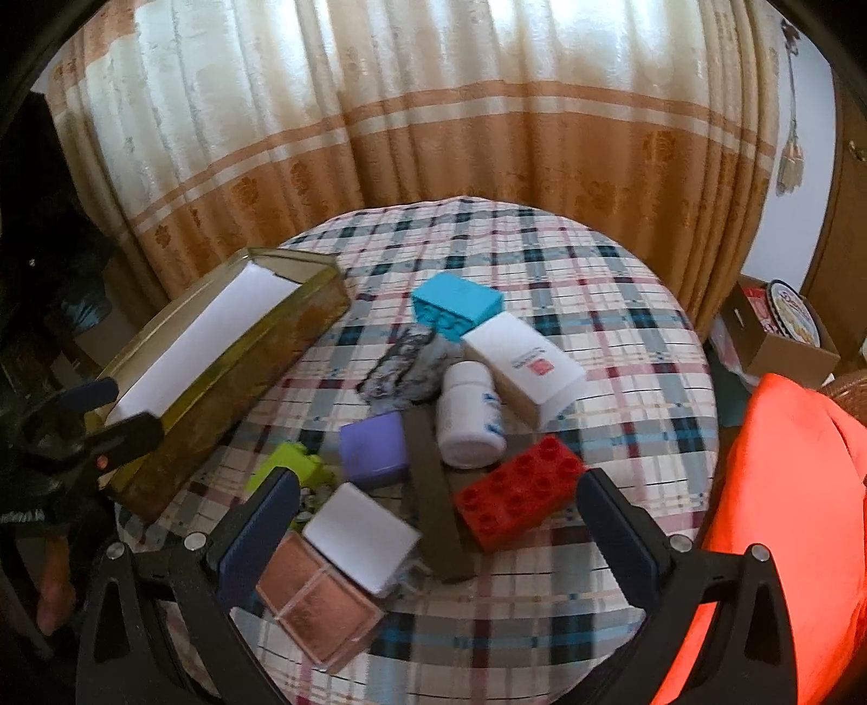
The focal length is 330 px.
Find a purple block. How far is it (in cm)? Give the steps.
Location: (374, 456)
Endpoints: (366, 419), (379, 487)
Size in pixels = √((379 - 366)² + (487 - 419)²) = 69 px
True size ≈ 4.0 cm
Depth = focal length × true size / size in pixels = 330 × 4.0 / 69 = 19.1 cm
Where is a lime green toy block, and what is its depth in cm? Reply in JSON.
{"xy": [290, 456], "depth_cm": 17.0}
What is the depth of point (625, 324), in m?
0.23
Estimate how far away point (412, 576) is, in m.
0.14
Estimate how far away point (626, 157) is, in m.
0.49
